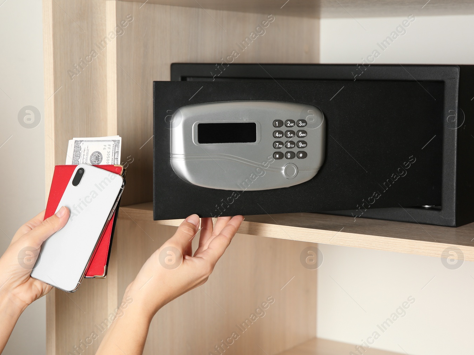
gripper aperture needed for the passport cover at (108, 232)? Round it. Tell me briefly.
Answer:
Around 9cm, I'd say.
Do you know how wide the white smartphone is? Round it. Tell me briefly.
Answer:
About 6cm, judging by the image.
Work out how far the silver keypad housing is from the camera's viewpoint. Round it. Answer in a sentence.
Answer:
It's roughly 82cm from the lens.
